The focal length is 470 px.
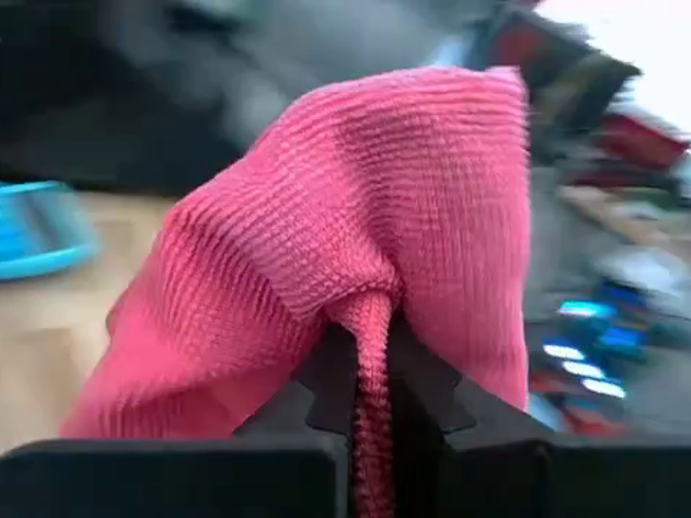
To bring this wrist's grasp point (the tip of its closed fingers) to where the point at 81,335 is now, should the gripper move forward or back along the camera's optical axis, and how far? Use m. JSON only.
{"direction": "forward", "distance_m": 0.247}

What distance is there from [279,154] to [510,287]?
5.2 cm

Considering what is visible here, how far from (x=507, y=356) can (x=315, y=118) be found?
0.060 meters

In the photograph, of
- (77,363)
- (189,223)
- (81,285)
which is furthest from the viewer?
(81,285)

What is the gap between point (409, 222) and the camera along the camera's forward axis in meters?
0.091

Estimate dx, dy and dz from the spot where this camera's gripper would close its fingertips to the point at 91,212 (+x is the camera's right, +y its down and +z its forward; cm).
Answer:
(-28.2, -7.0, 38.3)

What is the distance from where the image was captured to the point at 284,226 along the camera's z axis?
3.48 inches

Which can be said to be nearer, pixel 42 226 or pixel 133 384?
pixel 133 384

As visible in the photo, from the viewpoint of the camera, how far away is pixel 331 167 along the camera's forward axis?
91mm

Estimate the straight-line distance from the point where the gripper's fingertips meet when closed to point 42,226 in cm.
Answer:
42.9

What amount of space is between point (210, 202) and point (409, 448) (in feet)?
0.185

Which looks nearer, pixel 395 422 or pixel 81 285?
pixel 395 422

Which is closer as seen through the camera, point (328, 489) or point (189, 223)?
point (328, 489)

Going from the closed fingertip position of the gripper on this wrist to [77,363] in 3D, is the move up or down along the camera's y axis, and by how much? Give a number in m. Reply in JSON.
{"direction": "down", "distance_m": 0.059}

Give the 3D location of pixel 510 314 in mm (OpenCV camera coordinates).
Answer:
(32, 11, 94)

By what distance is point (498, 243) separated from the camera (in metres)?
0.091

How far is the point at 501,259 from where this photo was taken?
0.091 meters

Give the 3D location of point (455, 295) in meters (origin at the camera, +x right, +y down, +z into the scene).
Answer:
(0.021, 0.007, 0.092)

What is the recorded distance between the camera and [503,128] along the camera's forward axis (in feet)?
0.293

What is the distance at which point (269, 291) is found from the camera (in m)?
0.093

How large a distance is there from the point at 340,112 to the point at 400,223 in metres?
0.024

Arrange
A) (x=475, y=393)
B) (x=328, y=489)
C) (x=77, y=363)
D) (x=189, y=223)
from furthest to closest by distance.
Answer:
(x=77, y=363)
(x=189, y=223)
(x=475, y=393)
(x=328, y=489)

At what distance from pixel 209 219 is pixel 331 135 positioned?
2.9cm

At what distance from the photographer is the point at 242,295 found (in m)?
0.092

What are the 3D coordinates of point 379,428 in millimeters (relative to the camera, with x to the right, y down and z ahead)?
(6, 29, 81)

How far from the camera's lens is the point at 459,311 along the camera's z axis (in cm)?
9.2
